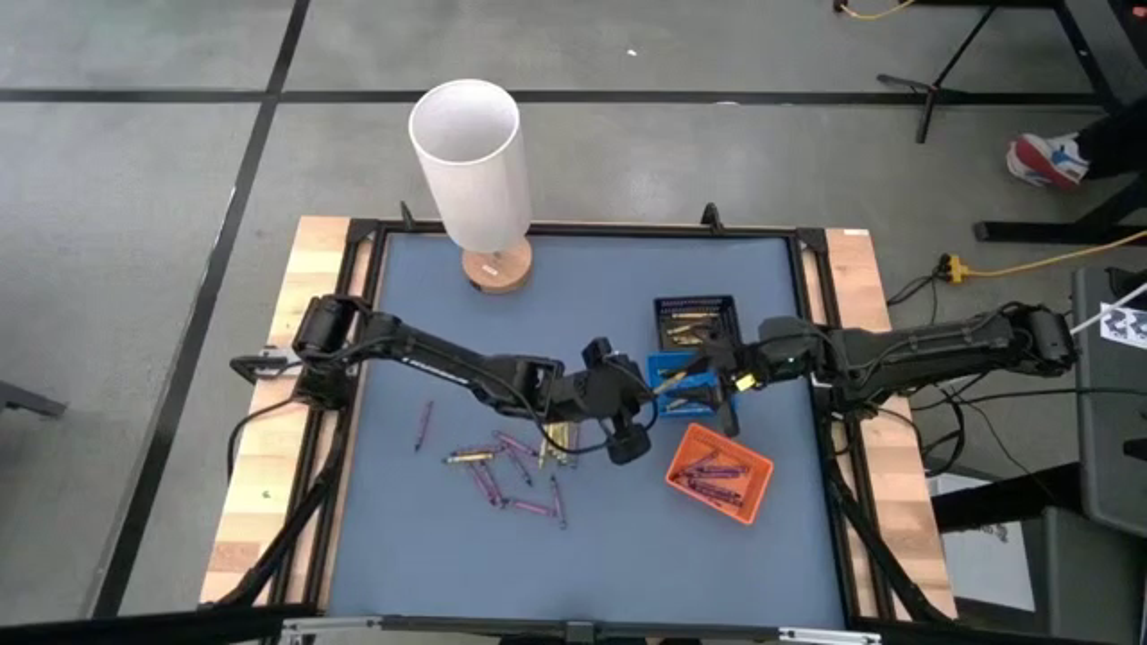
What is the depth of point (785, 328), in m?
0.745
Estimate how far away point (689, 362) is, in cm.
86.4
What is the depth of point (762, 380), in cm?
81.9
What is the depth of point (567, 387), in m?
0.706
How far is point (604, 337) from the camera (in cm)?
86.8
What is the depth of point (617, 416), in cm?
83.2
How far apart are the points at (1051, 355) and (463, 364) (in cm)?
73.9
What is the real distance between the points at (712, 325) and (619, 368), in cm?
17.7
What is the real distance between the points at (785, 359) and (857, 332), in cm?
12.6
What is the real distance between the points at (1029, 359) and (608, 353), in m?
0.529
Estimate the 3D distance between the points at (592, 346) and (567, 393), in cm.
16.6
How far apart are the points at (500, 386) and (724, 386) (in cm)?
32.7
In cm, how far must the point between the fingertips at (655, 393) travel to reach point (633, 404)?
7.4
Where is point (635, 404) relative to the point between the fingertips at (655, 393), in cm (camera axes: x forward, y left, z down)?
-6.5, 3.8, 0.8
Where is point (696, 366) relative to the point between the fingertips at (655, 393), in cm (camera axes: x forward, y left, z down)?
-3.0, -5.8, -4.5
